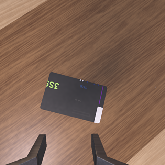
How far is the card from my fingertips? Roughly is fine.
Answer:
approximately 8 centimetres
